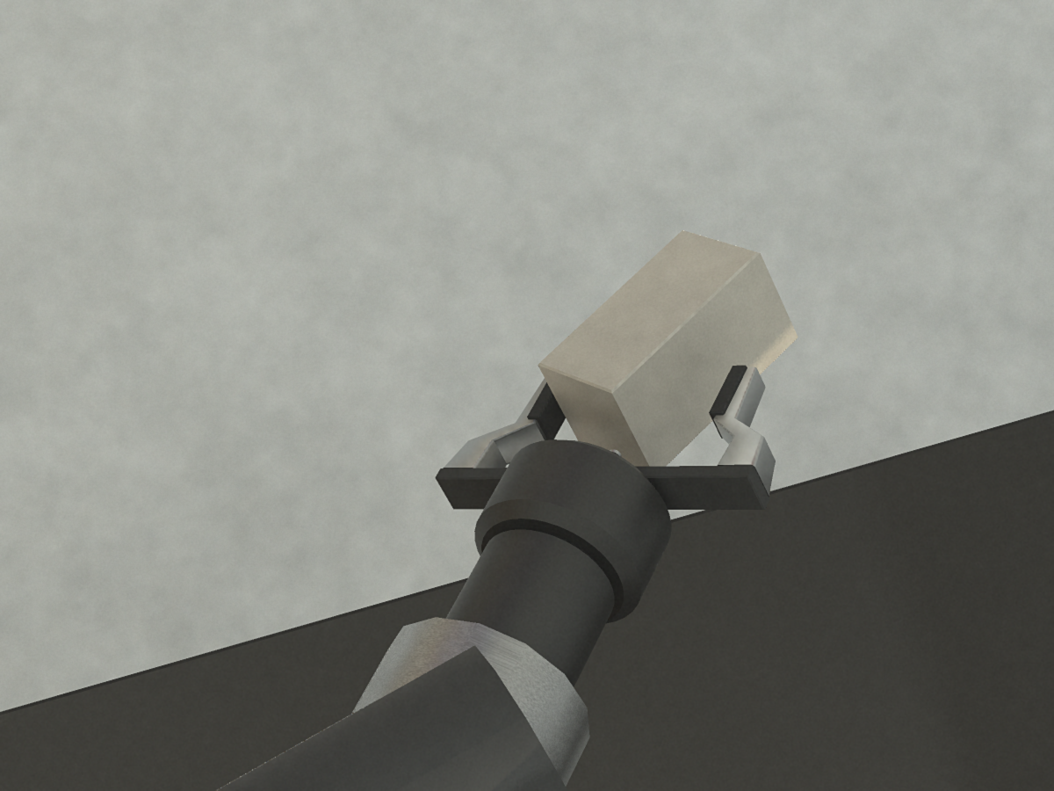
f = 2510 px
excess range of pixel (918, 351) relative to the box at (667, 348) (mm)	816
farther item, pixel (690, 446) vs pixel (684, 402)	pixel (690, 446)
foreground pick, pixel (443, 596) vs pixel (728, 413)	pixel (728, 413)
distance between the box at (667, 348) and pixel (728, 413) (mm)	39
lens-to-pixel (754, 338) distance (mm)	957
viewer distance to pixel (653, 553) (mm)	888
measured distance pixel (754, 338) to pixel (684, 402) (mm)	39
